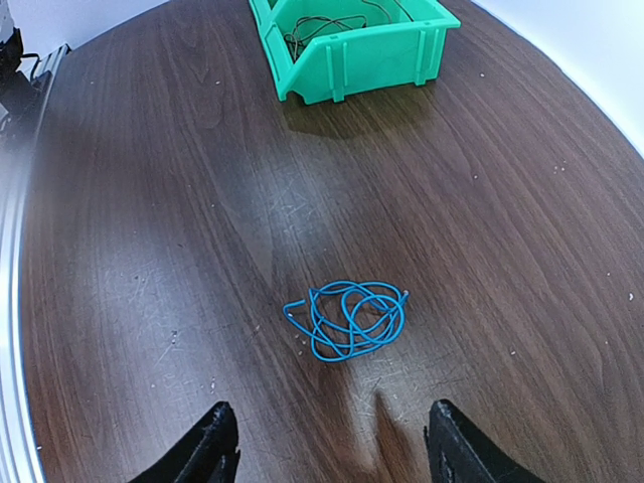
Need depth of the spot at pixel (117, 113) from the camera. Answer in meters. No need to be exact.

I'd say 0.36m.

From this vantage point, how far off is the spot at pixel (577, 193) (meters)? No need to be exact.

The spot at pixel (577, 193) sits about 0.26m away.

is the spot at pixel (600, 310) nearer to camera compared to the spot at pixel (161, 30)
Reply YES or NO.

YES.

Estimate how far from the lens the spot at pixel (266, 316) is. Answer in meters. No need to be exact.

It's about 0.24m away.

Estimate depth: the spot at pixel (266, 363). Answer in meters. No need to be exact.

0.22m from the camera.

